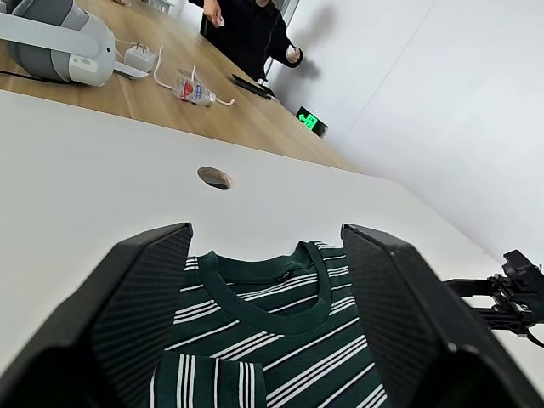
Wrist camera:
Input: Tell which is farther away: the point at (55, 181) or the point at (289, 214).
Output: From the camera's viewpoint, the farther of the point at (55, 181) and the point at (289, 214) is the point at (289, 214).
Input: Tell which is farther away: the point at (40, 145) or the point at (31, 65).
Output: From the camera's viewpoint, the farther of the point at (40, 145) and the point at (31, 65) is the point at (31, 65).
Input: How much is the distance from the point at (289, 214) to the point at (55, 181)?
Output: The distance from the point at (289, 214) to the point at (55, 181) is 9.9 inches.
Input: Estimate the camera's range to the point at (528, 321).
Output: Along the camera's viewing axis, the point at (528, 321) is 12.1 inches out.
